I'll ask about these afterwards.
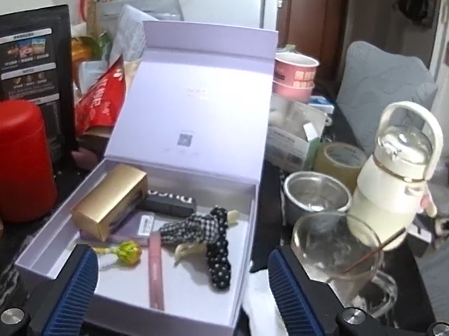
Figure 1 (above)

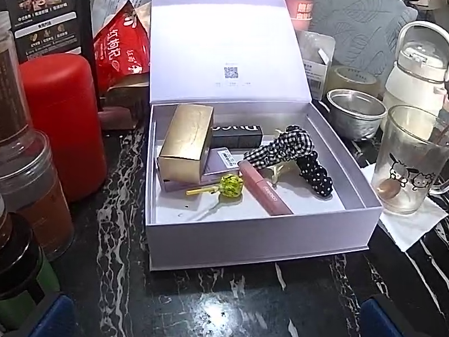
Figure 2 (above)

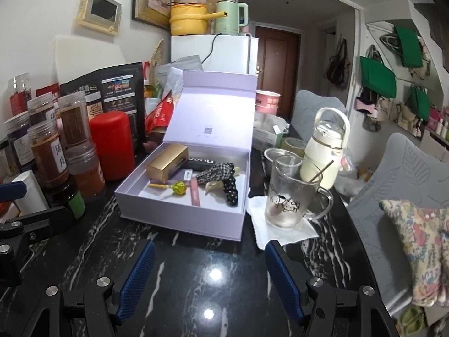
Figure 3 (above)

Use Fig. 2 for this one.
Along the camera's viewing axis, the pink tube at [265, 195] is 37 cm out.
